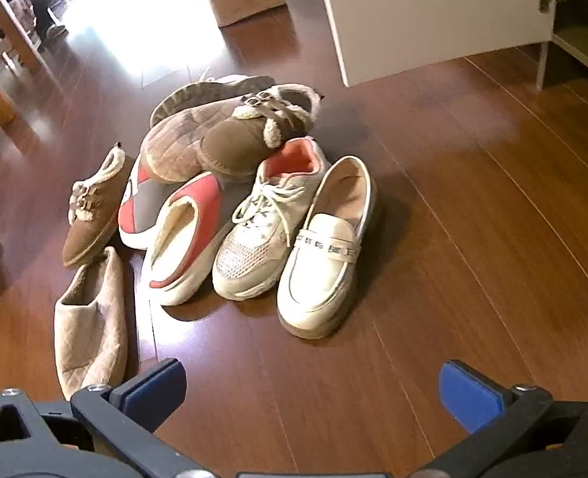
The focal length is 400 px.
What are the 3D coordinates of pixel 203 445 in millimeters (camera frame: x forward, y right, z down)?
(429, -112, 245)

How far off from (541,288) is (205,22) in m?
1.25

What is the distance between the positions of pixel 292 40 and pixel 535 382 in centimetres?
91.0

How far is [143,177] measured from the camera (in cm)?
60.9

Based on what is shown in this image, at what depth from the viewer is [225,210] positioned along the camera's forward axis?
54.8 cm

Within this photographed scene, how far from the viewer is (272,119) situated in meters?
0.55

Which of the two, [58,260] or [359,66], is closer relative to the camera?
[359,66]

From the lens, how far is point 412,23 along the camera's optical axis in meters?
0.49

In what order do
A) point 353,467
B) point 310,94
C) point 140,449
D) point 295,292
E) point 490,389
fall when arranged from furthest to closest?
point 310,94
point 295,292
point 353,467
point 490,389
point 140,449

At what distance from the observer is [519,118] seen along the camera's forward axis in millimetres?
605

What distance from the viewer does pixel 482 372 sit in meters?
0.40

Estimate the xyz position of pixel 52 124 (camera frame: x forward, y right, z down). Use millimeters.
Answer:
(1097, -786, -386)

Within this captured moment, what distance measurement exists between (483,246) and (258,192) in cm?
30.4

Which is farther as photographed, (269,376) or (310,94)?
(310,94)

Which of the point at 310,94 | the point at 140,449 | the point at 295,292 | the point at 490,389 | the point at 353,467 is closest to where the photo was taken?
the point at 140,449

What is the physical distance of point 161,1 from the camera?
1544 mm

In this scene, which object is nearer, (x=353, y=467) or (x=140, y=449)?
(x=140, y=449)

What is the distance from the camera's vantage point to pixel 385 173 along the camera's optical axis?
1.971 feet

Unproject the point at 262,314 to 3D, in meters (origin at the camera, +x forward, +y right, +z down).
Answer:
(0.514, -0.041, 0.097)

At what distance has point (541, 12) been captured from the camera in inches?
19.44

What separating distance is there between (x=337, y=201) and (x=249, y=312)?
18.6 cm

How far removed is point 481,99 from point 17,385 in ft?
3.22

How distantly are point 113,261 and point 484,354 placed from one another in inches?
21.82
